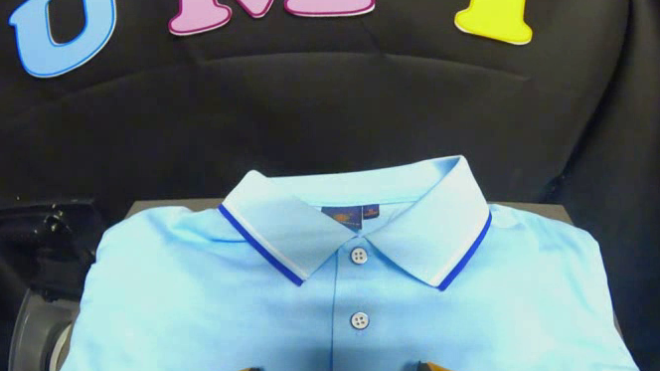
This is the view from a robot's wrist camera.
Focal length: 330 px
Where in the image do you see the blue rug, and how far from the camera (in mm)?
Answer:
No blue rug in this image.
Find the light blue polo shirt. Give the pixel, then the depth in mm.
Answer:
(251, 321), 161 mm
